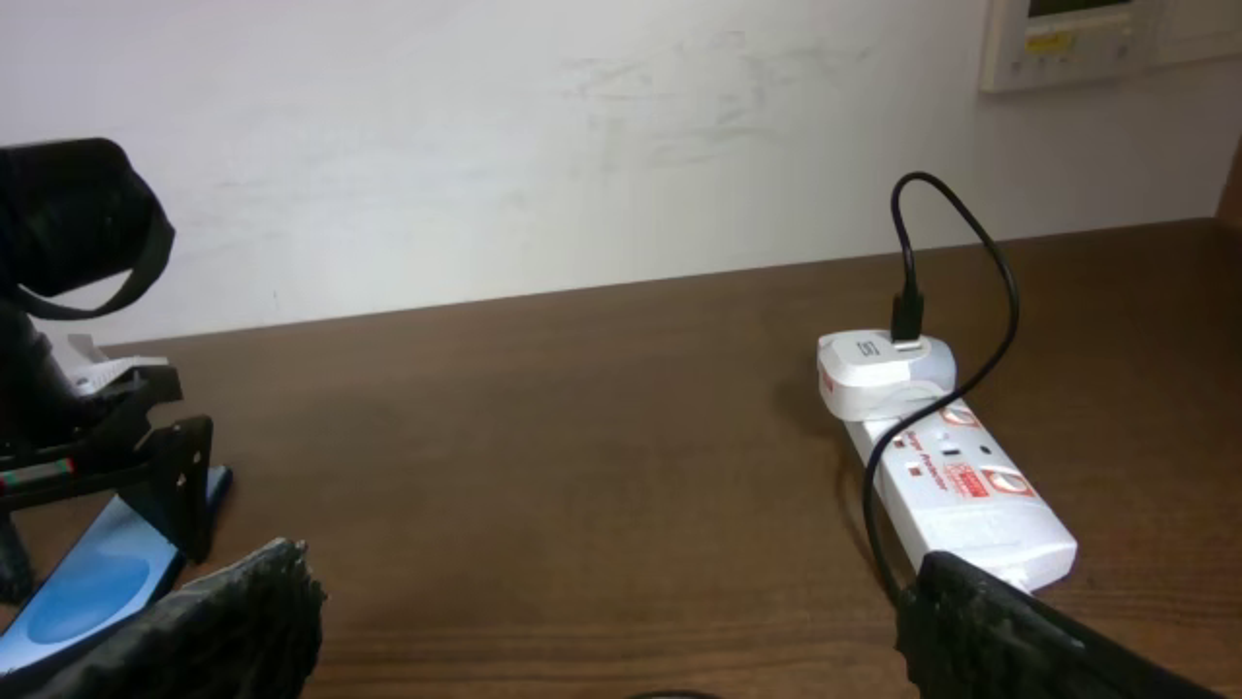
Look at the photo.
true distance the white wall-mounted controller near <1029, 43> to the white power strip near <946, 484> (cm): 41
